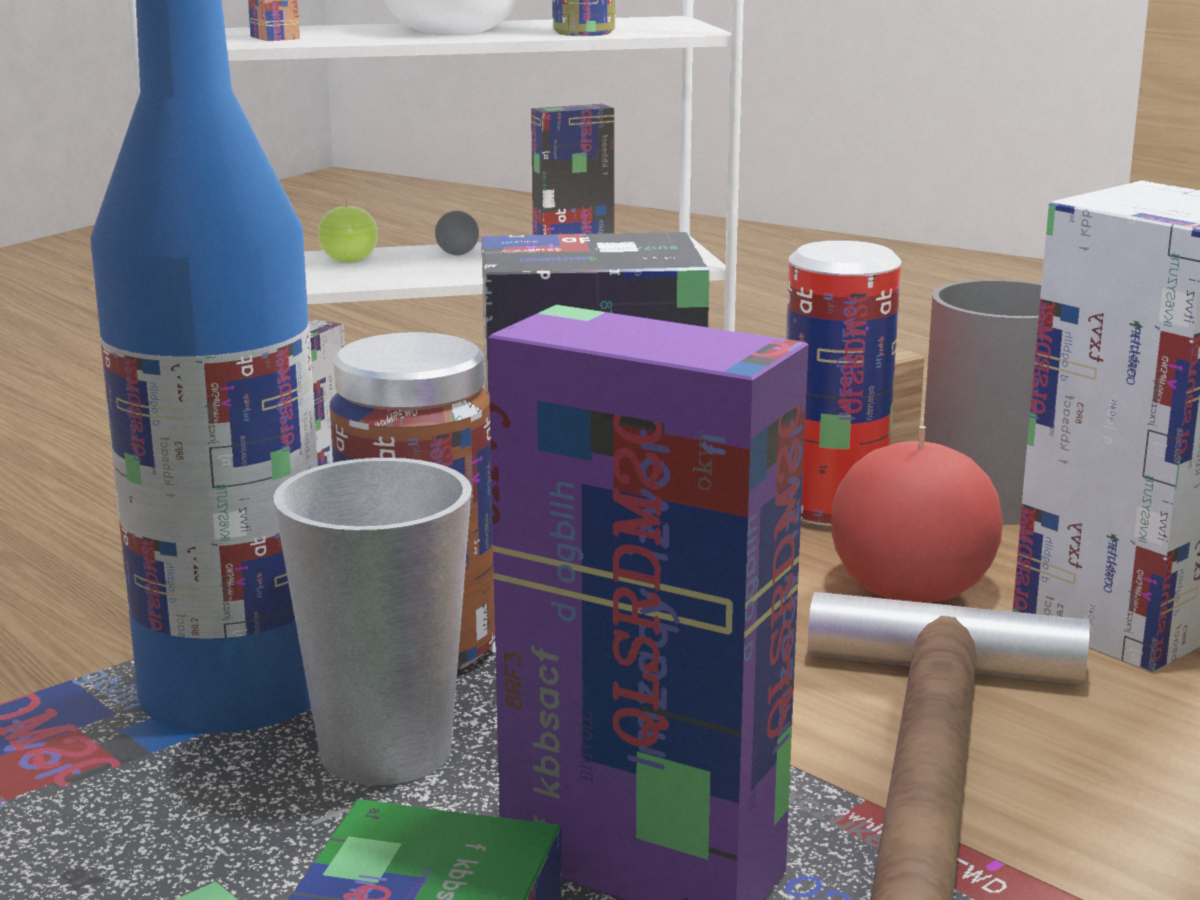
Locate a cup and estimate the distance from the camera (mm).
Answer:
[378,609], 593 mm

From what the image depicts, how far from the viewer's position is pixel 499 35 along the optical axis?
1.918 m

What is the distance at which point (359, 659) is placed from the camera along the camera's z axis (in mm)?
602

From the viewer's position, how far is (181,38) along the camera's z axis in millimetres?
595

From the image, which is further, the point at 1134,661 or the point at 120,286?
the point at 1134,661

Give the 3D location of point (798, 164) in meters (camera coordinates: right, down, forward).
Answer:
(0.530, -0.762, 4.619)

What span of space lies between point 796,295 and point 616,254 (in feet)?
0.441

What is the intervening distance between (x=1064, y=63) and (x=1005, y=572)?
3626mm

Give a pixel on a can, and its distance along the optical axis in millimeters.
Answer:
[843, 359], 813 millimeters

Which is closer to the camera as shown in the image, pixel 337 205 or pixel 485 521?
pixel 485 521

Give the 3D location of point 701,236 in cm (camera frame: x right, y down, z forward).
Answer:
(26.8, -56.4, 456.9)

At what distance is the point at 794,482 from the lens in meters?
0.519

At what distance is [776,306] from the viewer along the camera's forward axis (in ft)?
12.840

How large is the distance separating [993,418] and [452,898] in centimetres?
42.7

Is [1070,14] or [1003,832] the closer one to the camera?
[1003,832]

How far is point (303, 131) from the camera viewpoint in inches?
210.57

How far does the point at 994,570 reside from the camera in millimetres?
802

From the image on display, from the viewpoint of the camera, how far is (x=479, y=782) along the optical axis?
62.7 centimetres

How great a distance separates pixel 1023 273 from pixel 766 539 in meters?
3.843
